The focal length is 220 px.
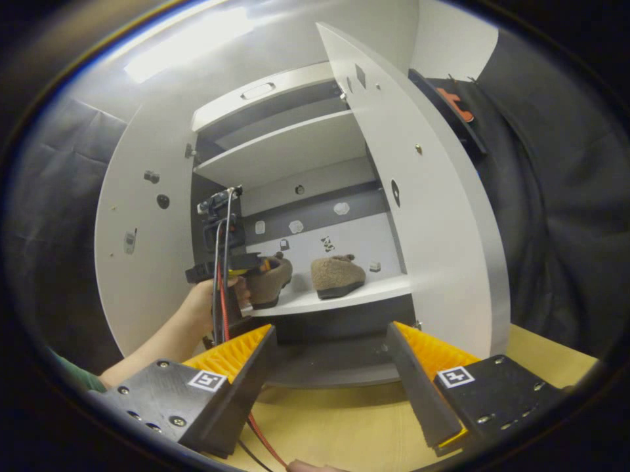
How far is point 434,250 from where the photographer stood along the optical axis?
0.570 feet

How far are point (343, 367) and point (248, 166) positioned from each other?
67.2 centimetres

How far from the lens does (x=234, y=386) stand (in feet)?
0.217

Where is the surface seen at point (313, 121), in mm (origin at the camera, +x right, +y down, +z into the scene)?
(-9, -321, 448)

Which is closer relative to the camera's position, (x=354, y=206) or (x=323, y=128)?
(x=323, y=128)

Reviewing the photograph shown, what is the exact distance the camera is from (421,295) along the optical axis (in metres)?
0.251

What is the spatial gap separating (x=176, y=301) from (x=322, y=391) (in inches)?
17.48

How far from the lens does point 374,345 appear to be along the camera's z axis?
1.488 ft

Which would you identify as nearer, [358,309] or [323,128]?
[323,128]

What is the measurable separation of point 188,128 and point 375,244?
718 millimetres

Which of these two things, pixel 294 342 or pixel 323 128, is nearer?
pixel 323 128

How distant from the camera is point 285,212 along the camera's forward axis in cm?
71.0

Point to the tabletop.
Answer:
(355, 426)

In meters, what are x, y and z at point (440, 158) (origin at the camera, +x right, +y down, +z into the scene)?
(0.080, -0.058, 0.109)

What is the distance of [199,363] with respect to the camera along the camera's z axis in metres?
0.080

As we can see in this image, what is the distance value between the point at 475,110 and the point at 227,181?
1134mm

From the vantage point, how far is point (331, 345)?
1.687ft

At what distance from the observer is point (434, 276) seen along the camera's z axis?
0.603 feet
